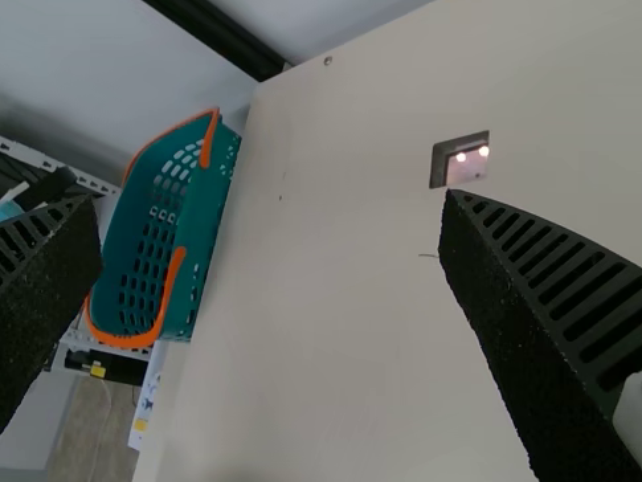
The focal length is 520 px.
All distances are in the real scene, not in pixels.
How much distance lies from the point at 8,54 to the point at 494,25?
917 mm

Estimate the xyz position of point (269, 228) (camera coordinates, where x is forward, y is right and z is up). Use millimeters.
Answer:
(680, -68, 17)

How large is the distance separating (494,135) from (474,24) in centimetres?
14.6

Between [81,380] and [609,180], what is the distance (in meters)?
2.867

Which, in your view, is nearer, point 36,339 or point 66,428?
point 36,339

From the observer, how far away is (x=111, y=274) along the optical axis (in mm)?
893

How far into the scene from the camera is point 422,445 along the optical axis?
0.437 m

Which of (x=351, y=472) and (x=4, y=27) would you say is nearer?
(x=351, y=472)

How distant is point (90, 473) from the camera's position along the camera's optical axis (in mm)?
2359

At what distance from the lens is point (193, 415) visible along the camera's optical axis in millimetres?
662

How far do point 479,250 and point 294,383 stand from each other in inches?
19.35

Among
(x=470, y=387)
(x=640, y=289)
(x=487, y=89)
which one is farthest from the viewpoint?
(x=487, y=89)

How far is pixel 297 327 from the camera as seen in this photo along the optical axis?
0.584 m

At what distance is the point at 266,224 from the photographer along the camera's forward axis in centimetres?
68.8

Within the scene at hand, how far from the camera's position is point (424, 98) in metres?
0.562

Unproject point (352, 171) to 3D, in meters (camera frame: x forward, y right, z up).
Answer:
(0.605, 0.037, 0.081)

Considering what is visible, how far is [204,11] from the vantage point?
0.720 meters

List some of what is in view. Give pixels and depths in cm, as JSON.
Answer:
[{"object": "table", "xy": [340, 295], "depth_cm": 55.5}]
